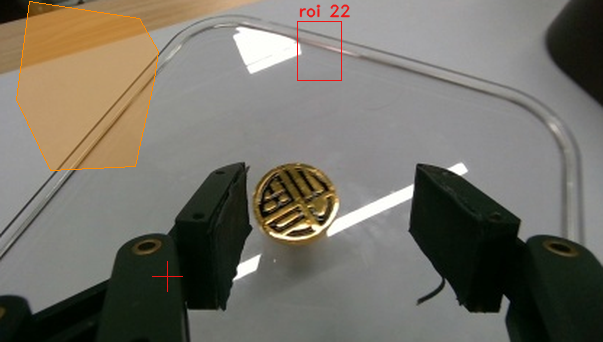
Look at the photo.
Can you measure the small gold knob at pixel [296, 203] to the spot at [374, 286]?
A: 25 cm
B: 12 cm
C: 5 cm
C
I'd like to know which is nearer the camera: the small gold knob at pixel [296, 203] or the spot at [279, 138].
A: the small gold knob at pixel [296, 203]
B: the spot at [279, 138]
A
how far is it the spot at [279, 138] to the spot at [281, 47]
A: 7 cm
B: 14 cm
A
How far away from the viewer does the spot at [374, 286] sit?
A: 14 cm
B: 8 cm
A
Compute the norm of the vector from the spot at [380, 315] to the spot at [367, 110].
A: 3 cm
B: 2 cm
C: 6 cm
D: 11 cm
D
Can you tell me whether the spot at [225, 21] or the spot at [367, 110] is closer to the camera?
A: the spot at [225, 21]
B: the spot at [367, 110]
B
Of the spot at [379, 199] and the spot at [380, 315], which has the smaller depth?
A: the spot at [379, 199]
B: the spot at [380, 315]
B
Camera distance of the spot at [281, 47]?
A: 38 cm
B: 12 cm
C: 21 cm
C
